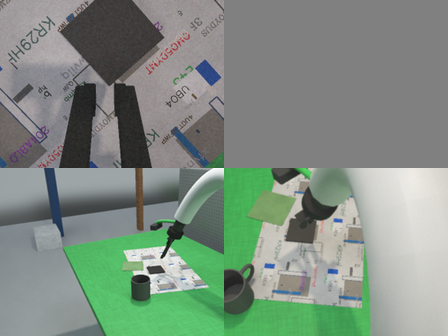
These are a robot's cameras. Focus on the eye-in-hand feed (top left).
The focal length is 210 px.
Which one's nearer, the tile located at 112,34 or the spot at pixel 208,140?
a: the tile located at 112,34
b: the spot at pixel 208,140
a
Find the distance between the spot at pixel 60,34 and the camera.
a: 20.9 centimeters
b: 10.2 centimeters
c: 2.5 centimeters
d: 5.0 centimeters
a
What depth would a depth sensor at the camera report for the spot at pixel 132,75?
a: 45.8 centimeters
b: 22.1 centimeters
b
distance from camera to the spot at pixel 201,145?
a: 23.8 centimeters
b: 38.1 centimeters
a
Depth to the spot at pixel 149,55, please.
a: 36.6 centimeters
b: 7.7 centimeters
c: 12.9 centimeters
d: 21.7 centimeters
d
How far is the spot at pixel 92,160 from me, looking through this camera?
a: 182.3 centimeters
b: 46.7 centimeters
c: 92.3 centimeters
d: 23.6 centimeters
d
How much is the distance from the tile located at 112,34 to the spot at pixel 149,55?
a: 2.5 centimeters
b: 0.8 centimeters
c: 4.5 centimeters
d: 1.4 centimeters
c
